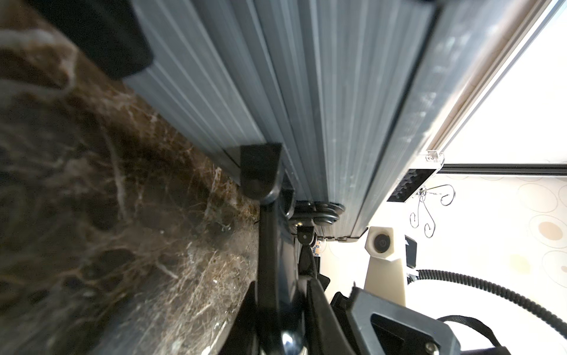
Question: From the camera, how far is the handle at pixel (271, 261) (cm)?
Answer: roughly 6.8 centimeters

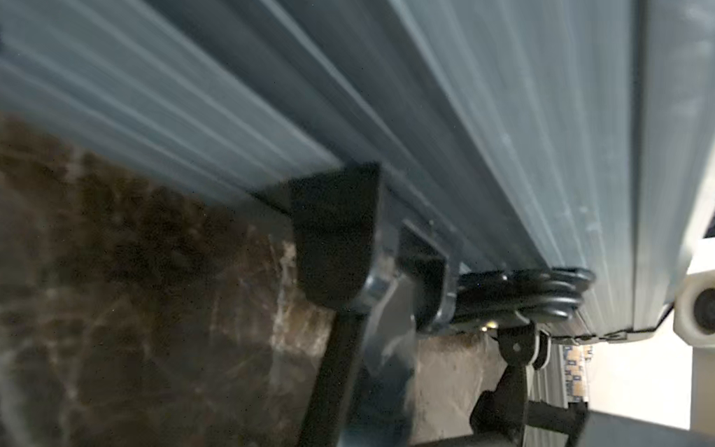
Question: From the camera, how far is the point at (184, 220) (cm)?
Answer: roughly 8.3 centimeters

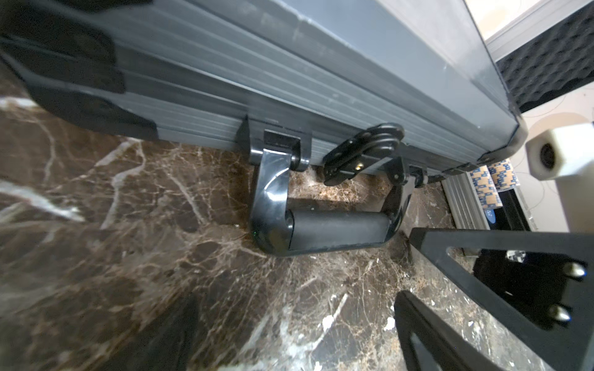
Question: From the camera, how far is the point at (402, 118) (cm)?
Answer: roughly 11.2 centimeters

